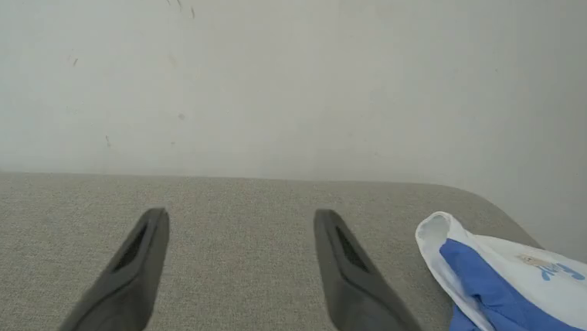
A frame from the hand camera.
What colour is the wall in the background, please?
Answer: White or off-white
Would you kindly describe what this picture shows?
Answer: Two dark gripper fingers reach over a grey textured surface in front of a pale, lightly marked wall, with a crumpled white and blue cloth item at the right.
Tell me if the spot at pixel <330, 144> is farther away than the garment at pixel <569, 327>.
Answer: yes
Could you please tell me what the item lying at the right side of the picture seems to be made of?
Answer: It seems to be made of soft fabric.
